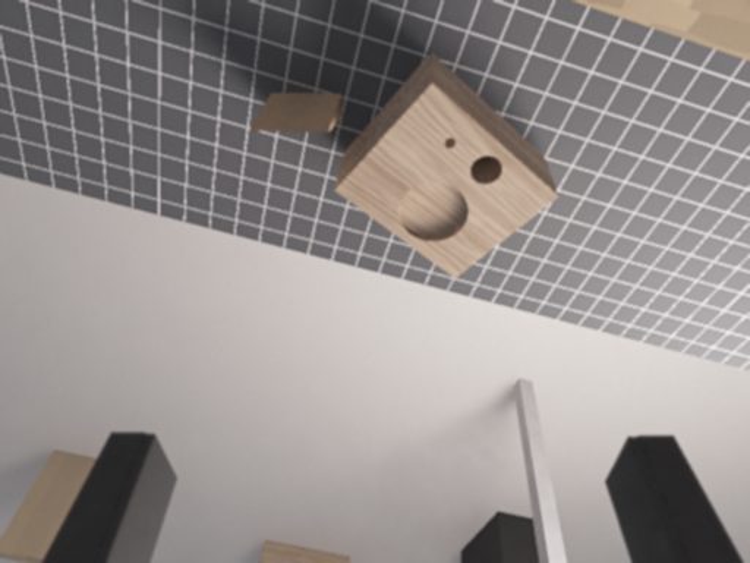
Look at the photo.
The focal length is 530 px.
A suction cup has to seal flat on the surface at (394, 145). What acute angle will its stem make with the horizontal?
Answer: 90 deg
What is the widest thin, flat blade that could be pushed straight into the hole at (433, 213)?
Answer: 47 mm
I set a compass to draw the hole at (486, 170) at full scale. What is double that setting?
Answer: 20 mm
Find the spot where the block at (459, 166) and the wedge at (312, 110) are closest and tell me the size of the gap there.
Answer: 18 mm
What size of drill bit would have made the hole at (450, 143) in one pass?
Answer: 7 mm
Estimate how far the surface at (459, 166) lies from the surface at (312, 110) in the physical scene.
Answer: 100 mm
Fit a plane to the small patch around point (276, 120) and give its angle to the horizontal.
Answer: 90 deg
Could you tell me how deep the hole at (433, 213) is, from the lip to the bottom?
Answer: 7 mm
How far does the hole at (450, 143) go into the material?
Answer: 5 mm
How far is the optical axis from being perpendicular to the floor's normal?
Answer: 49 deg
